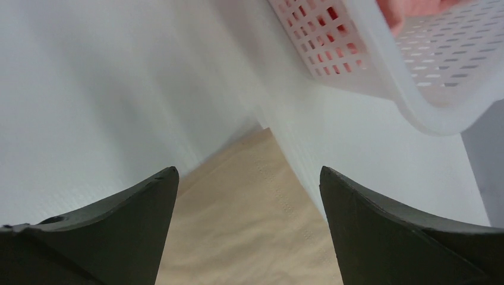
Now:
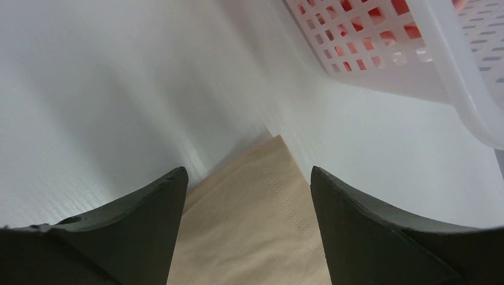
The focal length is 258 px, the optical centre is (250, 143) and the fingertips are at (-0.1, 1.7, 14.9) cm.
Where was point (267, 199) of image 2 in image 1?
[257, 183]
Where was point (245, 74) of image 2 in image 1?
[240, 75]
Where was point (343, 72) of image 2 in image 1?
[324, 76]
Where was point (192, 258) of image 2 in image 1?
[191, 231]
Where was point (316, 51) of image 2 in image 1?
[302, 58]
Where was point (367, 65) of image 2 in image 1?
[340, 70]
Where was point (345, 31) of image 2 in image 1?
[322, 41]
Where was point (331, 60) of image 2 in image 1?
[314, 66]
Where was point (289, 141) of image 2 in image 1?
[277, 133]
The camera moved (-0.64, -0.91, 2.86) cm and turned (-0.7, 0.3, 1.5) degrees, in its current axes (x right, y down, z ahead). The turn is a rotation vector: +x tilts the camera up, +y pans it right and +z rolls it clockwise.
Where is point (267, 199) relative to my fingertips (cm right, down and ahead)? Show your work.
In image 1: (257, 183)
Lens distortion: small
With the camera's turn undone = (257, 183) rotated by (0.7, -0.3, -1.5) degrees = (257, 180)
Parallax in y = 180 - 199 = -19 px
Pixels from centre = 180 - 143 = 37 px
Depth = (focal length * move down - pixels from centre * move ahead) / parallax = (258 * (-0.91) - 37 * 2.86) / (-19) = (-234.78 - 105.82) / (-19) = -340.6 / (-19) = 17.9 cm
Right of the camera = (x - centre x) * depth / focal length = (267 - 250) * 17.9 / 258 = 1.2 cm
Down from the camera = (y - centre y) * depth / focal length = (199 - 143) * 17.9 / 258 = 3.9 cm
Offset = (right, down, depth) - fingertips = (1.2, 3.9, 17.9) - (-0.1, 1.7, 14.9) = (1.3, 2.2, 3.0) cm
Would closing now pinch that exact spot? no
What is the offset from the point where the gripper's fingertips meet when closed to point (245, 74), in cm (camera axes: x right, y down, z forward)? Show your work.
In image 1: (240, 75)
Lens distortion: small
With the camera's turn undone = (240, 75) rotated by (0.7, -0.3, -1.5) degrees = (237, 72)
Parallax in x = 237 - 245 = -8 px, too small to triangulate
Estimated depth ~ 16.7 cm
Right of the camera = (x - centre x) * depth / focal length = (245 - 250) * 16.7 / 258 = -0.3 cm
Down from the camera = (y - centre y) * depth / focal length = (74 - 143) * 16.7 / 258 = -4.5 cm
Offset = (right, down, depth) - fingertips = (-0.3, -4.5, 16.7) - (-0.1, 1.7, 14.9) = (-0.2, -6.2, 1.8) cm
Would closing now pinch that exact spot? no
